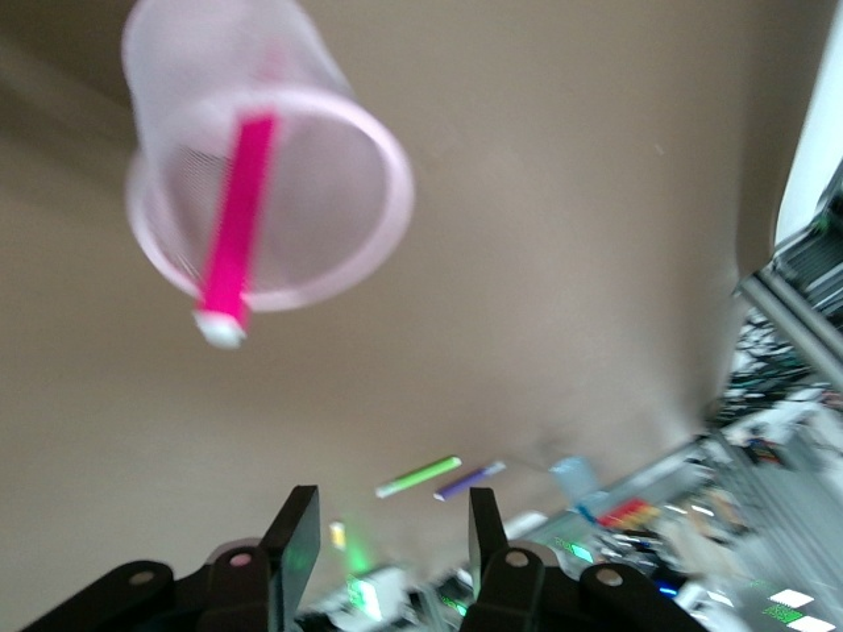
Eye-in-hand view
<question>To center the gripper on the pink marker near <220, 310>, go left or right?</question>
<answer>Left.</answer>
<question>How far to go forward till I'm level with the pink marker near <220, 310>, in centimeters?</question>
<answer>2.1 cm.</answer>
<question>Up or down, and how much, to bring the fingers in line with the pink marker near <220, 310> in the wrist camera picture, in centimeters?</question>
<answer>Up: 6.5 cm.</answer>
